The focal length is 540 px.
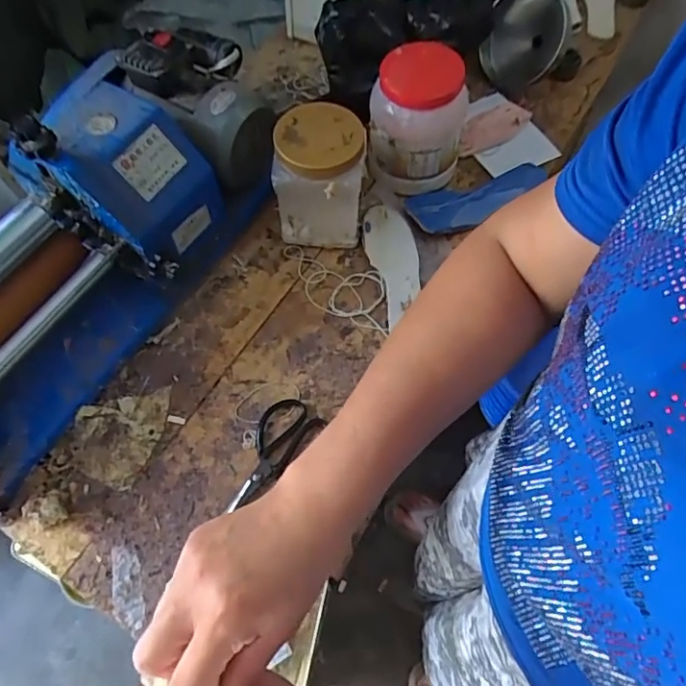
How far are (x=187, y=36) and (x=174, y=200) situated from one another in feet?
0.77

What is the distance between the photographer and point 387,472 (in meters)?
0.34

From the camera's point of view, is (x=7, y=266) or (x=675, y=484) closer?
(x=675, y=484)

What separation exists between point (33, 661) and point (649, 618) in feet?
4.73

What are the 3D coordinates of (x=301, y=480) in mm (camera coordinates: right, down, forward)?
(-25, 82, 324)

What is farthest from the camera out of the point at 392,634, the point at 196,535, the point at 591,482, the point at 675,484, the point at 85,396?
the point at 392,634

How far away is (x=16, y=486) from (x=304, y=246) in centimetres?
50.1

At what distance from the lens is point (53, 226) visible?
0.64 meters

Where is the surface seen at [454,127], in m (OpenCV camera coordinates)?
(0.170, -0.327, 0.823)

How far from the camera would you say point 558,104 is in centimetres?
97.5

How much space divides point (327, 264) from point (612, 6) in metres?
0.89

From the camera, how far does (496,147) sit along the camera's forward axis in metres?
0.92

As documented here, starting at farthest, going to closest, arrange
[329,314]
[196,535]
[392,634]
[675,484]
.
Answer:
[392,634], [329,314], [196,535], [675,484]

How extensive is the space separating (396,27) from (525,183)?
1.051ft

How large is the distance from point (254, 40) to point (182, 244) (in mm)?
899

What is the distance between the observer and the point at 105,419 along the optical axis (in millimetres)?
721

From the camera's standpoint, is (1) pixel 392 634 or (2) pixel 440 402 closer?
(2) pixel 440 402

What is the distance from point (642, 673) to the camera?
8.37 inches

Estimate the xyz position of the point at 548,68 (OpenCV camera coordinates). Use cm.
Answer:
(35.1, -46.9, 92.9)

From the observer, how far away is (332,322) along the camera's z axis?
784 mm

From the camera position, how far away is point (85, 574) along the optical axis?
2.107ft

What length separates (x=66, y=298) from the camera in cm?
66.9

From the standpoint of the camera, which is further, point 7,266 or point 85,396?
point 85,396
